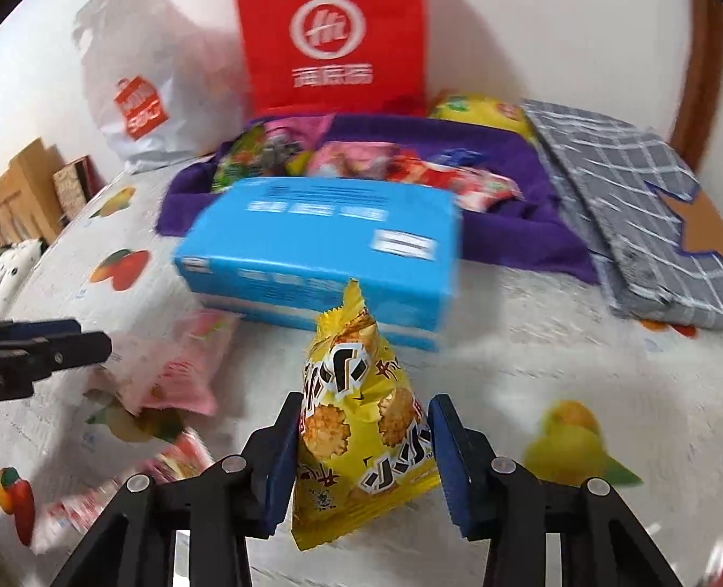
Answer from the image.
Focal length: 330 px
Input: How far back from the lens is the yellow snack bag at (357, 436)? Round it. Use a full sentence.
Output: The depth at the yellow snack bag at (357, 436) is 9 centimeters.
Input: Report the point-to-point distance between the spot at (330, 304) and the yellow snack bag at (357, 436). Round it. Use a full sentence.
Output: The direct distance between the spot at (330, 304) and the yellow snack bag at (357, 436) works out to 8 centimeters.
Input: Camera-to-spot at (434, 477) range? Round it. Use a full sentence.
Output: The camera is separated from the spot at (434, 477) by 10 centimeters.
